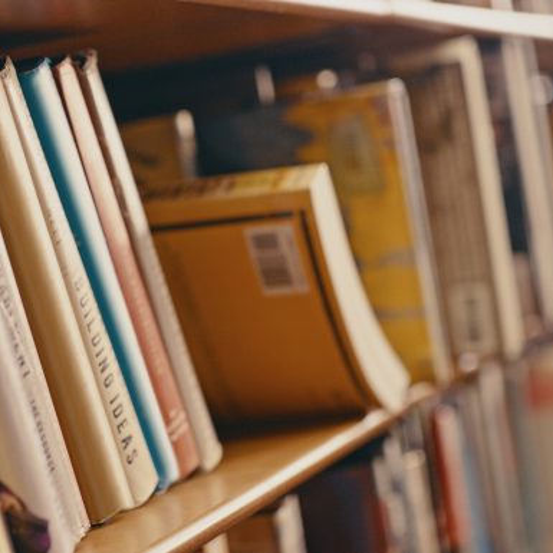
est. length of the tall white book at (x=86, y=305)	23 cm.
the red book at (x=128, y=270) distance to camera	98 cm.
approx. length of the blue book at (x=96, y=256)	23 cm.
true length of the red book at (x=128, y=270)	23 cm.
